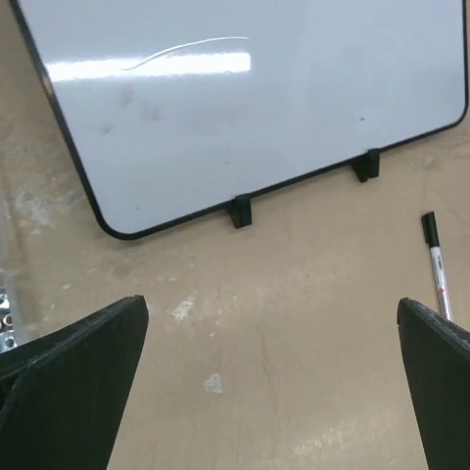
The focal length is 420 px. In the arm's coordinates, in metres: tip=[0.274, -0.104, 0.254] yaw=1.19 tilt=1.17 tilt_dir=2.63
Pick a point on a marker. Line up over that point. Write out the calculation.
Marker: pixel (428, 219)
Going straight down, the gripper lands at: (200, 346)
Error right in the picture: about 0.243 m
Error up in the picture: about 0.141 m
Picture right, in the arm's axes = (cos(yaw), sin(yaw)) = (cos(1.19), sin(1.19)) = (0.372, 0.928)
Picture up, in the arm's axes = (-sin(yaw), cos(yaw)) = (-0.928, 0.372)
Move = error right * picture right + error up * picture up = 0.243 * (0.372, 0.928) + 0.141 * (-0.928, 0.372) = (-0.040, 0.278) m
Goal = tip + move = (0.274, -0.104) + (-0.040, 0.278) = (0.234, 0.174) m
Length of the move = sqrt((-0.040)^2 + 0.278^2) = 0.281 m
Lined up to begin with (within 0.02 m)? 0.281 >= 0.02, so no
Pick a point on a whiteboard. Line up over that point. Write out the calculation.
Whiteboard: pixel (217, 97)
Going straight down, the gripper lands at: (200, 346)
Error right in the picture: about -0.007 m, after correcting for the viewing angle (in raw pixels, the point is right of the landing spot)
Error up in the picture: about 0.195 m
Picture right, in the arm's axes = (cos(yaw), sin(yaw)) = (cos(1.19), sin(1.19)) = (0.372, 0.928)
Picture up, in the arm's axes = (-sin(yaw), cos(yaw)) = (-0.928, 0.372)
Move = error right * picture right + error up * picture up = -0.007 * (0.372, 0.928) + 0.195 * (-0.928, 0.372) = (-0.184, 0.066) m
Goal = tip + move = (0.274, -0.104) + (-0.184, 0.066) = (0.090, -0.038) m
Length of the move = sqrt((-0.184)^2 + 0.066^2) = 0.195 m
Lined up to begin with (within 0.02 m)? 0.195 >= 0.02, so no
